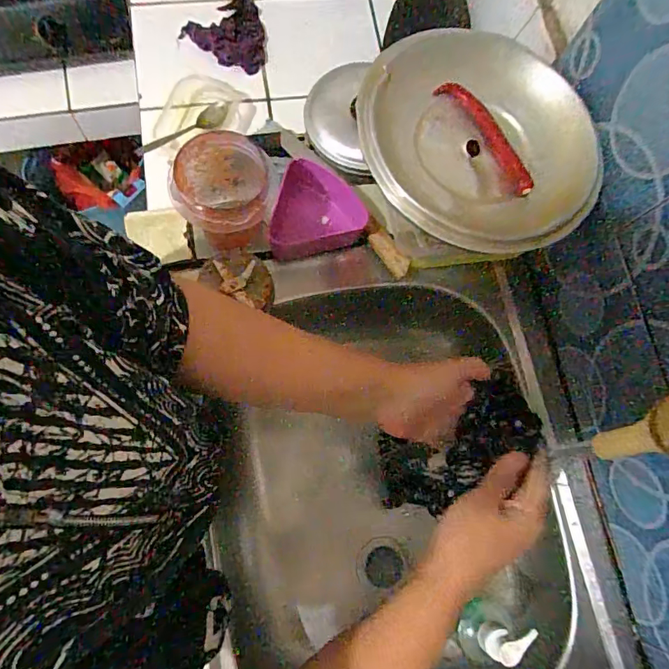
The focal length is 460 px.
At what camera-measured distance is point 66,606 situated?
193mm

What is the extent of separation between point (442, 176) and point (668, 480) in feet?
1.131

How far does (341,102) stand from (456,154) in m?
0.248

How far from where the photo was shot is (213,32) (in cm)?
75.8

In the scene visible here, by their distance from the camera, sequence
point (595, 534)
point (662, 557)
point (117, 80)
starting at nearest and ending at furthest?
point (662, 557) → point (595, 534) → point (117, 80)

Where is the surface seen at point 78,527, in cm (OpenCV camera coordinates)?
(-12.3, 9.3, 21.6)

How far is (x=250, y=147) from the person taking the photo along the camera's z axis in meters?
0.463

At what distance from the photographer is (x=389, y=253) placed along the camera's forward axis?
0.557m

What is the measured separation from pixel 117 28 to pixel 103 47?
0.161 ft

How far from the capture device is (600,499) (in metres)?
0.512

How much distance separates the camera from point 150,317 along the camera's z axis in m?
0.291

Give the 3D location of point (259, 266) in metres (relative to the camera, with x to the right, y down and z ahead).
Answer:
(-0.081, -0.073, 0.495)

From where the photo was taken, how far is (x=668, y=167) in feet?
1.282

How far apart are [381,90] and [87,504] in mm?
414

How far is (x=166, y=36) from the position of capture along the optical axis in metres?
0.770

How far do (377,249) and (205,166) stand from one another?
0.697 feet

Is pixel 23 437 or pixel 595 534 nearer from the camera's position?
pixel 23 437

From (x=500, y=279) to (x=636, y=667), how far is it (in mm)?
426

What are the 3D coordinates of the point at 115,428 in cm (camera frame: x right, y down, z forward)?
(-11.6, 5.0, 23.9)

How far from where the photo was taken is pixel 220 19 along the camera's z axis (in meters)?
0.764

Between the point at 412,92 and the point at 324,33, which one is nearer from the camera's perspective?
the point at 412,92

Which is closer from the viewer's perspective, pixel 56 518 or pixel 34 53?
pixel 56 518

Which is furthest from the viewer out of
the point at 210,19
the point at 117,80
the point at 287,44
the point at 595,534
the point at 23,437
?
the point at 117,80
